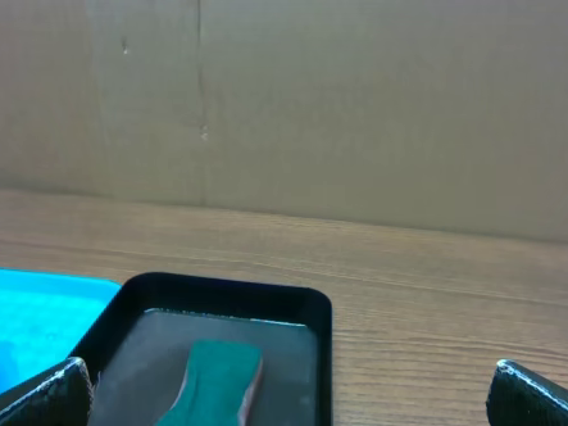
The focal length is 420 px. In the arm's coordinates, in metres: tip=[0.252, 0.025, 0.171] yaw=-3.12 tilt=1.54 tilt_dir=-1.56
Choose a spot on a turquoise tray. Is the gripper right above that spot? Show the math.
Turquoise tray: at (16, 315)
Where the gripper would land: below the picture
Offset right in the picture ≈ -0.239 m
Offset up in the picture ≈ 0.236 m
Picture right, in the arm's axes = (cos(yaw), sin(yaw)) = (cos(-3.12), sin(-3.12)) = (-1.000, -0.022)
Picture up, in the arm's axes = (-sin(yaw), cos(yaw)) = (0.022, -1.000)
Move = offset right × picture right + offset up × picture up = -0.239 × (-1.000, -0.022) + 0.236 × (0.022, -1.000) = (0.244, -0.231) m
Goal = tip + move = (0.252, 0.025) + (0.244, -0.231) = (0.496, -0.206) m
Distance to move = √(0.244² + (-0.231)²) = 0.336 m
Lined up (within 0.02 m)? 0.336 ≥ 0.02, so no
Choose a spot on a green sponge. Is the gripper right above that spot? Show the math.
Green sponge: at (201, 424)
Where the gripper would land: below the picture
Offset right in the picture ≈ -0.043 m
Offset up in the picture ≈ 0.108 m
Picture right, in the arm's axes = (cos(yaw), sin(yaw)) = (cos(-3.12), sin(-3.12)) = (-1.000, -0.022)
Picture up, in the arm's axes = (-sin(yaw), cos(yaw)) = (0.022, -1.000)
Move = offset right × picture right + offset up × picture up = -0.043 × (-1.000, -0.022) + 0.108 × (0.022, -1.000) = (0.045, -0.107) m
Goal = tip + move = (0.252, 0.025) + (0.045, -0.107) = (0.297, -0.082) m
Distance to move = √(0.045² + (-0.107)²) = 0.116 m
Lined up (within 0.02 m)? 0.116 ≥ 0.02, so no
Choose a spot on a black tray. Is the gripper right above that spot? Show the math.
Black tray: at (160, 299)
Where the gripper would land: below the picture
Offset right in the picture ≈ -0.110 m
Offset up in the picture ≈ 0.255 m
Picture right, in the arm's axes = (cos(yaw), sin(yaw)) = (cos(-3.12), sin(-3.12)) = (-1.000, -0.022)
Picture up, in the arm's axes = (-sin(yaw), cos(yaw)) = (0.022, -1.000)
Move = offset right × picture right + offset up × picture up = -0.110 × (-1.000, -0.022) + 0.255 × (0.022, -1.000) = (0.116, -0.253) m
Goal = tip + move = (0.252, 0.025) + (0.116, -0.253) = (0.368, -0.228) m
Distance to move = √(0.116² + (-0.253)²) = 0.278 m
Lined up (within 0.02 m)? 0.278 ≥ 0.02, so no
